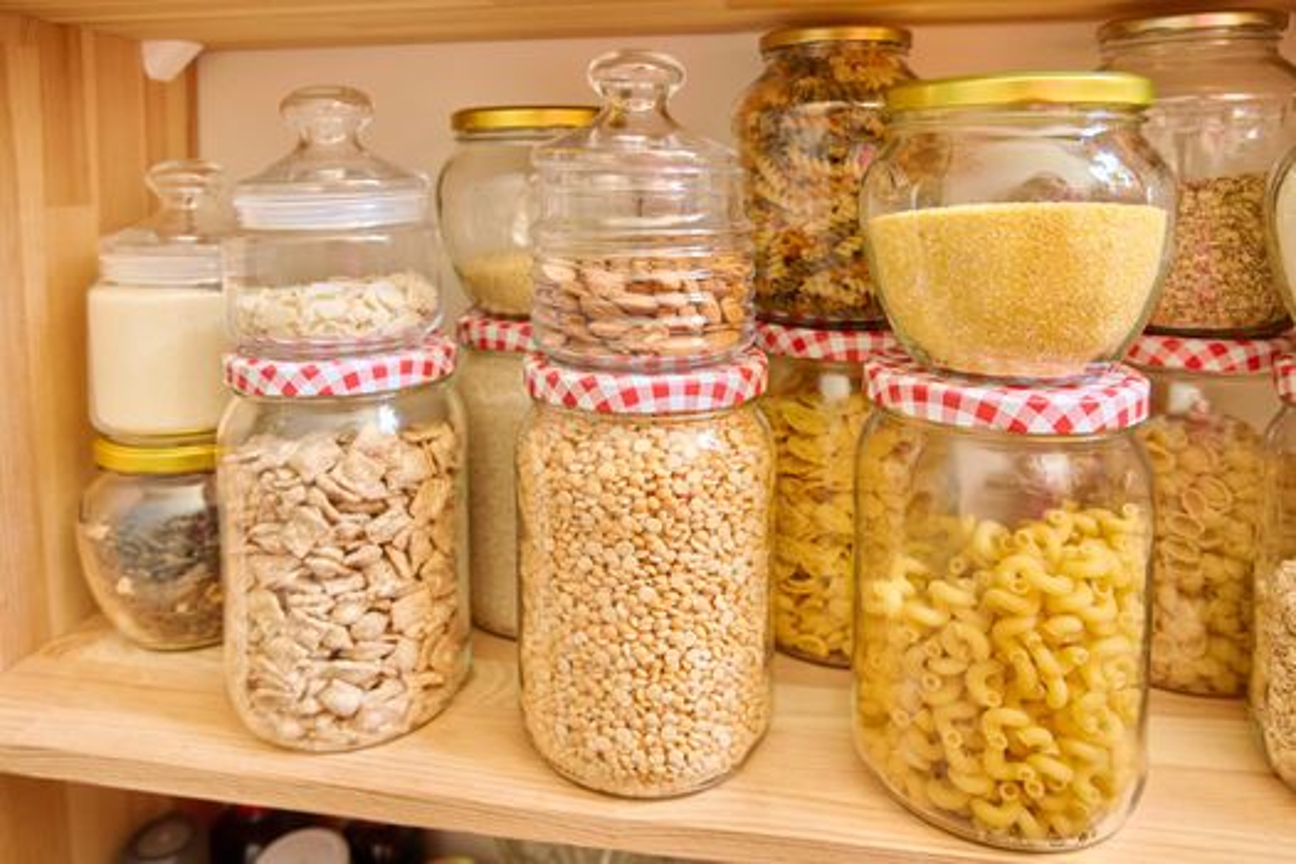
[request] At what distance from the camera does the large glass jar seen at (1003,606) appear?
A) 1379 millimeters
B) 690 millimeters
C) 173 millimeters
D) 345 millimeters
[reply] B
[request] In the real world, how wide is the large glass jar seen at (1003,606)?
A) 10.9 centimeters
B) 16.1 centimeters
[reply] A
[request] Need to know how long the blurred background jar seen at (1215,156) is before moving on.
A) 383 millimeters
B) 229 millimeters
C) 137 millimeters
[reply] C
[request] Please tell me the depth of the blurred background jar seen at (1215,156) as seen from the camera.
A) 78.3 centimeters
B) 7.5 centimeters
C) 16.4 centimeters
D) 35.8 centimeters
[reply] A
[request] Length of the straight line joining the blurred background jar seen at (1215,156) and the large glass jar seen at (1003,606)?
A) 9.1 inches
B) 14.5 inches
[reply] A
